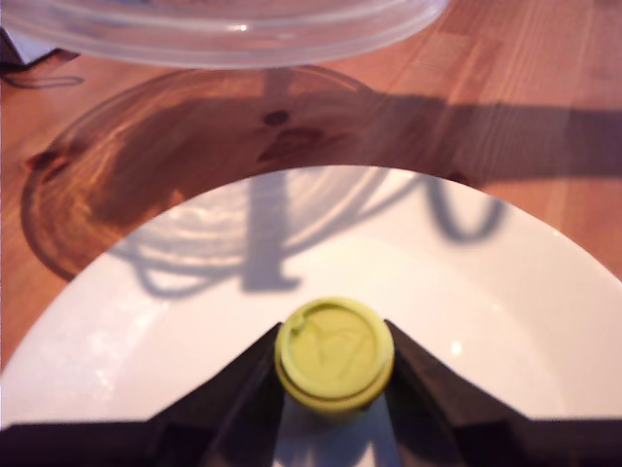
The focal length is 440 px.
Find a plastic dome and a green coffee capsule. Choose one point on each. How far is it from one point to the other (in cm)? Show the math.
Plastic dome: at (223, 33), depth ≈ 12.0 cm
Green coffee capsule: at (335, 355), depth ≈ 10.8 cm
Offset in the image plane ≈ 9.0 cm
Depth offset = 12.0 - 10.8 = 1.2 cm
Total distance = √(offset in the image plane² + depth offset²) = √(9.0² + 1.2²) = 9.1 cm
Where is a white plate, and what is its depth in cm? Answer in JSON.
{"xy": [514, 292], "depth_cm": 15.4}
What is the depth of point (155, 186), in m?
0.22
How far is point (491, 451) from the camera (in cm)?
6.2
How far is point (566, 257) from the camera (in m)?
0.15
